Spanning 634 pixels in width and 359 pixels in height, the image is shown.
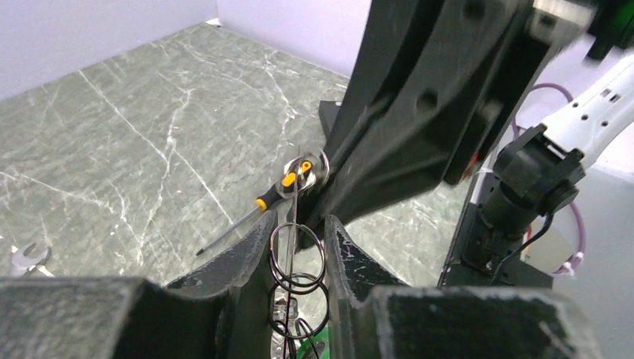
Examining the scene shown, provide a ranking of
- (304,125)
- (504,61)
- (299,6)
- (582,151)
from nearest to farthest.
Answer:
(504,61)
(582,151)
(304,125)
(299,6)

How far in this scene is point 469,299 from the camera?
0.033 m

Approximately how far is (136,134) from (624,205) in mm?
794

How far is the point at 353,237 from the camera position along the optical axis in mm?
443

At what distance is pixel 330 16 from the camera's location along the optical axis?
2.382 feet

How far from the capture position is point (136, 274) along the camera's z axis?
0.370 m

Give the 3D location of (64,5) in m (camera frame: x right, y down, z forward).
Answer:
(-0.422, -0.292, 0.565)

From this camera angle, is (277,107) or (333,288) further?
(277,107)

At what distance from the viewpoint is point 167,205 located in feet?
1.444

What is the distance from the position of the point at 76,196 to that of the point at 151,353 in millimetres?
493

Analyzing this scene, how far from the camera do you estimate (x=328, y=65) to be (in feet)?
2.624

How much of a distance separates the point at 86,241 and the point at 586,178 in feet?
2.510

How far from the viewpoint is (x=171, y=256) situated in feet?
1.285

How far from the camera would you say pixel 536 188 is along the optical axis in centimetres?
37.7

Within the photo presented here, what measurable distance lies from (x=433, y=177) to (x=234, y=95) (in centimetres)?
52.9

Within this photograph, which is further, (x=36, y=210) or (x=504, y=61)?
(x=36, y=210)

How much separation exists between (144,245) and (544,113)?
2.313ft

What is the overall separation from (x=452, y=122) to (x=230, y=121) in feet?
1.577

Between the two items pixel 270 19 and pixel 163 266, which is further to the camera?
pixel 270 19

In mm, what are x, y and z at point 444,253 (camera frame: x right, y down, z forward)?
(166, 97, 444)

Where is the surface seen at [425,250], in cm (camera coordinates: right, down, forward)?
(14.2, 9.3, 44.3)

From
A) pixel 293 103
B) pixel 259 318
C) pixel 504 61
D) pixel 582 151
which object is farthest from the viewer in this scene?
pixel 293 103

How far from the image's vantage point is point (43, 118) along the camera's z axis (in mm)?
522
